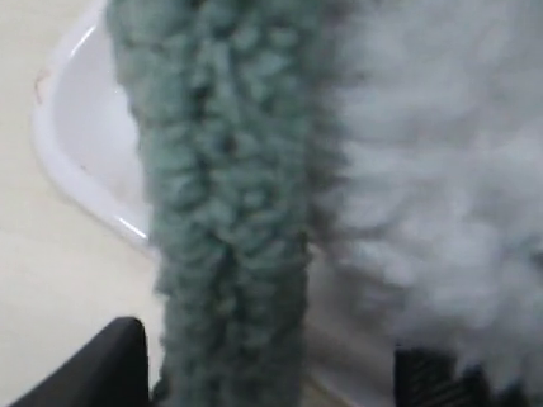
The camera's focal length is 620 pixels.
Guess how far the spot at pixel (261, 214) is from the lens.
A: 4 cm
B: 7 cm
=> B
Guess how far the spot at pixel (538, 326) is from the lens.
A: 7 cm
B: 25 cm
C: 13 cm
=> A
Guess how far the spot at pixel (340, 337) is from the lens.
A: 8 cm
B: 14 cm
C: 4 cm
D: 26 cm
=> B
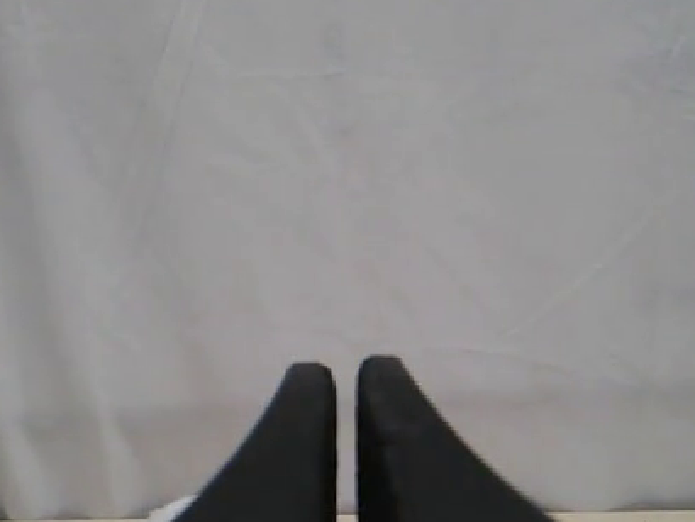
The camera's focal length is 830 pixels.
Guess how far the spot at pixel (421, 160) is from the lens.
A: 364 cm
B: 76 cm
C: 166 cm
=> B
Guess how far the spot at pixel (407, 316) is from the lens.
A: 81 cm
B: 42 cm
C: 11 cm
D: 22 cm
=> A
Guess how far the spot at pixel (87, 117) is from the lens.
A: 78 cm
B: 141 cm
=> A
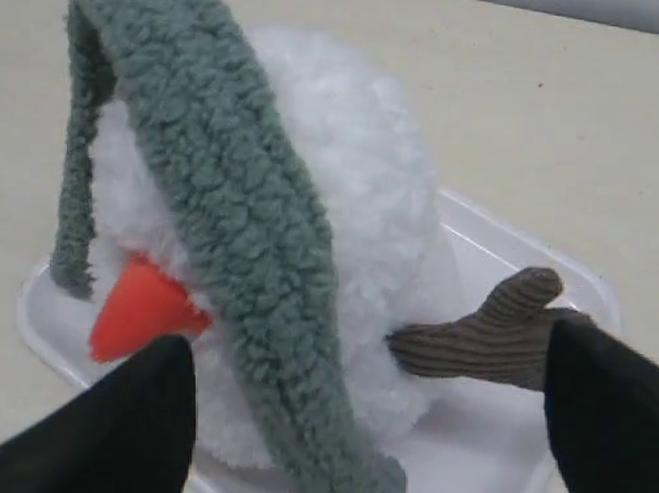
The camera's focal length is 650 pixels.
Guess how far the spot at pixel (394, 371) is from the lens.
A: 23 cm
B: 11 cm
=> A
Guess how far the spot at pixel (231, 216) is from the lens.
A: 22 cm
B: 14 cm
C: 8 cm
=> B
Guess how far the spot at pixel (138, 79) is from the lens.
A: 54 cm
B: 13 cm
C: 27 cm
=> B
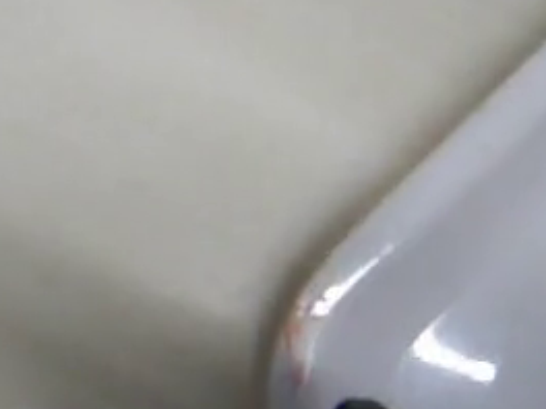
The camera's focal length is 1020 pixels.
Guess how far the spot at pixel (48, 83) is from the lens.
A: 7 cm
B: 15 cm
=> B
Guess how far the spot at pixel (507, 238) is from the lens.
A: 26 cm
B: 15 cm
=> B
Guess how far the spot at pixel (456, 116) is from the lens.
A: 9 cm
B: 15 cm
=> B
